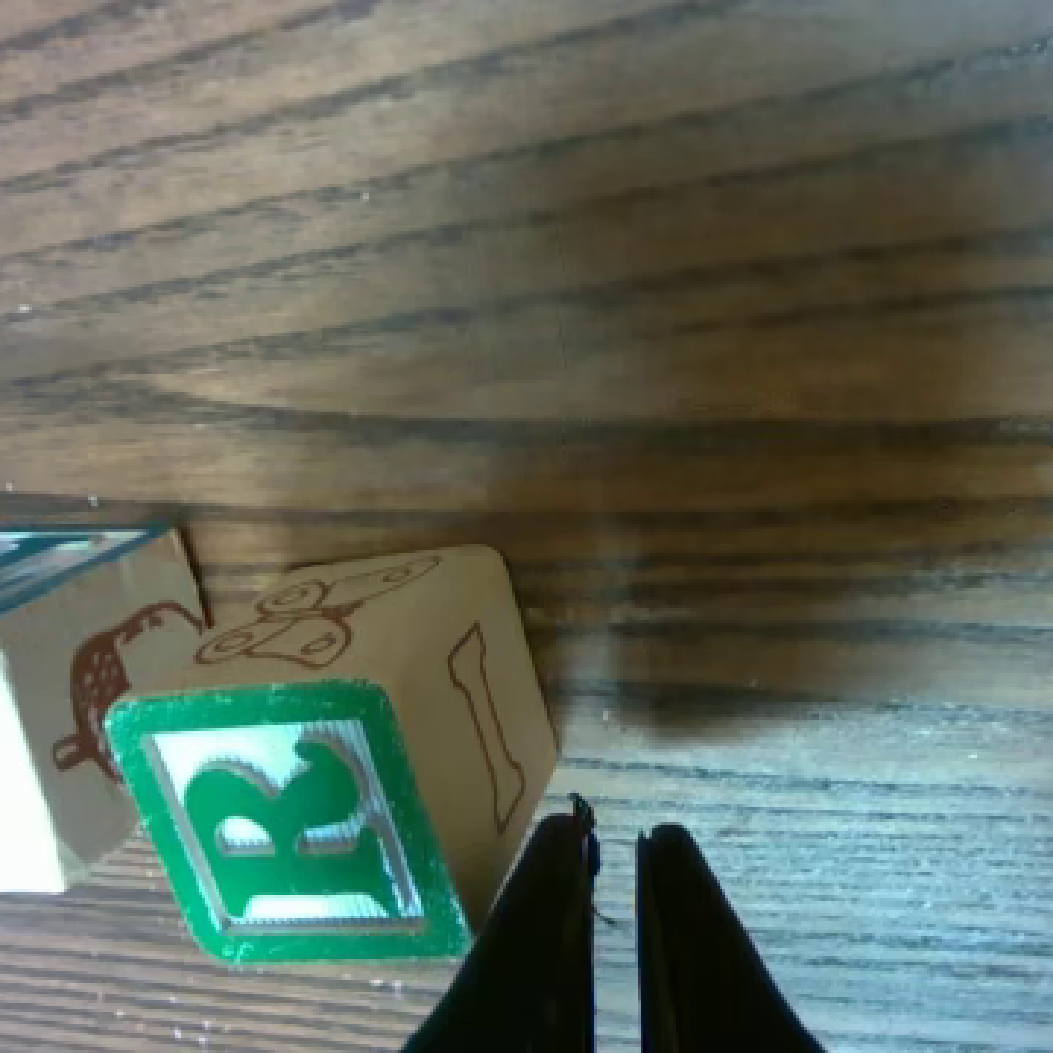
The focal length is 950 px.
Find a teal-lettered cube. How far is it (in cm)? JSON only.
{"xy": [334, 759], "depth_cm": 8.1}
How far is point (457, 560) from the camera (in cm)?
10.3
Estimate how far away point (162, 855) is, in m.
0.087
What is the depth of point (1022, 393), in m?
0.090
